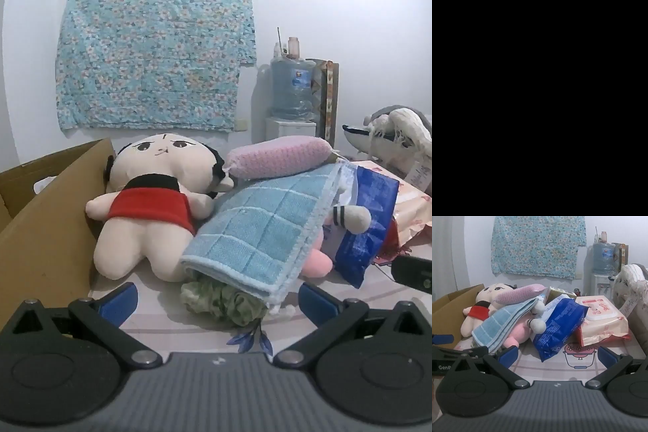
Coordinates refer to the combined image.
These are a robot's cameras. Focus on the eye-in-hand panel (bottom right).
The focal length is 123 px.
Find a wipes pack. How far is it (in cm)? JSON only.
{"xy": [602, 322], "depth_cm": 24.9}
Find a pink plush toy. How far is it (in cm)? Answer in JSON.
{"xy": [521, 332], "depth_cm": 22.1}
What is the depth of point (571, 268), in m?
1.78
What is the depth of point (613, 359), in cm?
8.6
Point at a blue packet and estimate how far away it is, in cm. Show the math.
Pixel: (559, 325)
Endpoints: (546, 321), (568, 337)
Span in pixels = √((568 - 546)² + (337 - 321)²) = 27 px
True span ≈ 5.3 cm
Depth = focal length × true span / span in pixels = 123 × 5.3 / 27 = 24.1 cm
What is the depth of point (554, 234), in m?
1.53
